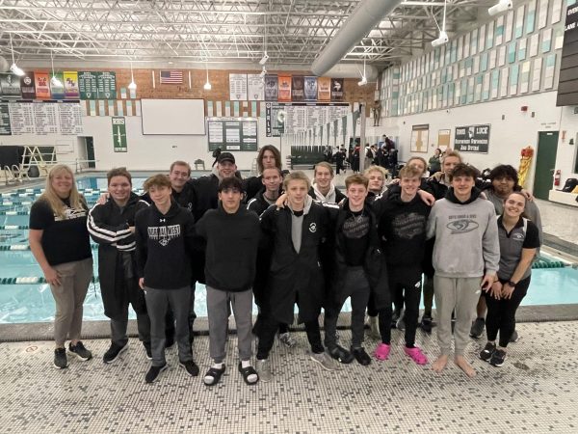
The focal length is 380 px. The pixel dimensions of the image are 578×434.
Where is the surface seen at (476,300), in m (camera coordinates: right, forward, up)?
(1.25, 2.53, -0.55)

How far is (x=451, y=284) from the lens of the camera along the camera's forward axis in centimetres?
254

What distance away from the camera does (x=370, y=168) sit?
3.03 meters

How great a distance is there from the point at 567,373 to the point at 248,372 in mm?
2132

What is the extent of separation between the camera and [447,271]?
2.50 metres

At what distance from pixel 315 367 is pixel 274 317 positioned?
48 centimetres

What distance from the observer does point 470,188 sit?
2469mm

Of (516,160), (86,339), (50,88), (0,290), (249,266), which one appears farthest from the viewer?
(50,88)

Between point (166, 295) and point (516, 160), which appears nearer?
point (166, 295)

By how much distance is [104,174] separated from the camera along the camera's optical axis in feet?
58.0

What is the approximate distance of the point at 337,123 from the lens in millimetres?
18344

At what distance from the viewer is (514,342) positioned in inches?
116

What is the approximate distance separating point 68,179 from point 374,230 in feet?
6.80

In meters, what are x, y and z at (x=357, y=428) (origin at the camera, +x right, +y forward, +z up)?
(0.37, 2.05, -1.14)

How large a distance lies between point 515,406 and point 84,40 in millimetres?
16565

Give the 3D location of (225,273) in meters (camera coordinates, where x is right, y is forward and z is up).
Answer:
(-0.39, 2.36, -0.35)

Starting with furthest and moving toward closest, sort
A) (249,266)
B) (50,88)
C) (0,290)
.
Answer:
(50,88) → (0,290) → (249,266)

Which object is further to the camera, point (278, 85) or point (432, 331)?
point (278, 85)

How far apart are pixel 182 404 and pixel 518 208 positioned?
7.92ft

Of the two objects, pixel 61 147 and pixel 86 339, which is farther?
pixel 61 147

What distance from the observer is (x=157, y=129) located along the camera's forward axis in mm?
18359

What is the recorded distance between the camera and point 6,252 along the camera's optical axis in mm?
6707

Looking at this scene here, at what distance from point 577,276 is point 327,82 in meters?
15.3
